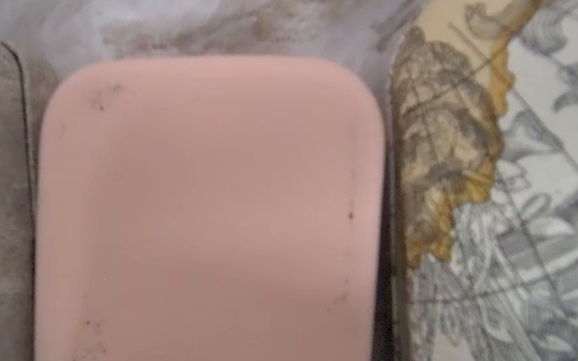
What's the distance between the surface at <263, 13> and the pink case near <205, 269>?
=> 0.062m
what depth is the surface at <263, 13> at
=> The camera is 0.112m from the surface at <263, 13>.
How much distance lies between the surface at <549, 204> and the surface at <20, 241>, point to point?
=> It's about 0.098m.
